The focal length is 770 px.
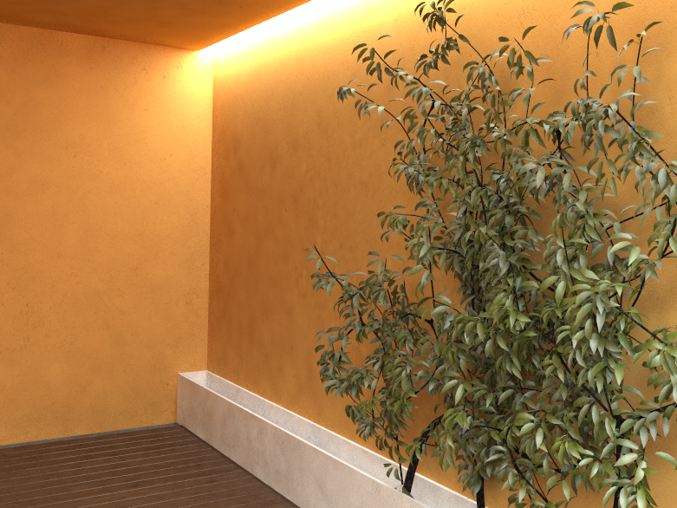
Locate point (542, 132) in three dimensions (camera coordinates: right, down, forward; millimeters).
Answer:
(856, -512, 3198)

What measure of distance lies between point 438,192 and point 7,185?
333 centimetres

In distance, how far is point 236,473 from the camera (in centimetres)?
505

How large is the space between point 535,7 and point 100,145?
3.71 m

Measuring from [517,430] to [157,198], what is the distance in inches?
157

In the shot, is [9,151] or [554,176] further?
[9,151]

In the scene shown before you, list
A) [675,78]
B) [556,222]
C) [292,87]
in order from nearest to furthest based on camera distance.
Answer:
[556,222] < [675,78] < [292,87]

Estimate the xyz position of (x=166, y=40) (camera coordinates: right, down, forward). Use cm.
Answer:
(-130, -162, 582)

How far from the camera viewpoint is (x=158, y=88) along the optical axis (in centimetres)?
603

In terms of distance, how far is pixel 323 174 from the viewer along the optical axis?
4.75m

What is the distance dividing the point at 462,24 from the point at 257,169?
232 cm

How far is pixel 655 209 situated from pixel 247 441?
3.35 m

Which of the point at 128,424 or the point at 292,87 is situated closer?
the point at 292,87

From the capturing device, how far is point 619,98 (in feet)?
8.92

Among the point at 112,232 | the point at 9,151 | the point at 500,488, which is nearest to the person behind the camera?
the point at 500,488

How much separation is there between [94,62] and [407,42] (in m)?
2.84

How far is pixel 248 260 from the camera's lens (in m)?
5.69

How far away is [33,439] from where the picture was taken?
571cm

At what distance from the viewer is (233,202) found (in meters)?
5.91

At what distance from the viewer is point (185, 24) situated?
17.4 feet

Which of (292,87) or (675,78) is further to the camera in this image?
(292,87)

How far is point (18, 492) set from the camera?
15.3 ft

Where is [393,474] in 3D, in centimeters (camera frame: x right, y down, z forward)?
(29, 117, 411)
